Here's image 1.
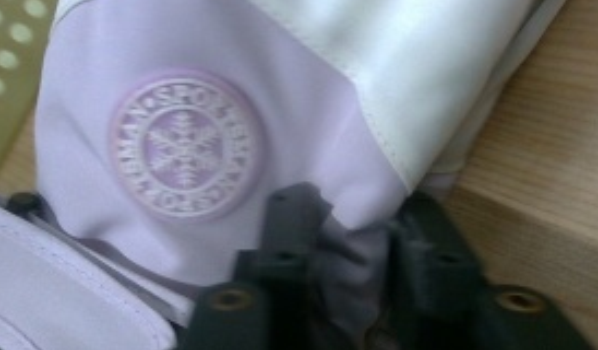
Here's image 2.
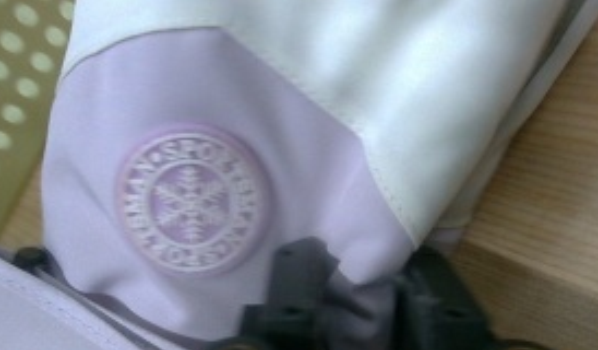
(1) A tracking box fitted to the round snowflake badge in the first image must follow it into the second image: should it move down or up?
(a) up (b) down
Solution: (b)
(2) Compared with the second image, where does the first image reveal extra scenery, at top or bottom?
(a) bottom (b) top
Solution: (a)
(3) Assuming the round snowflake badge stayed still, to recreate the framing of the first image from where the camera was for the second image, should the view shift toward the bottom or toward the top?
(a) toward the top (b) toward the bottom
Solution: (b)
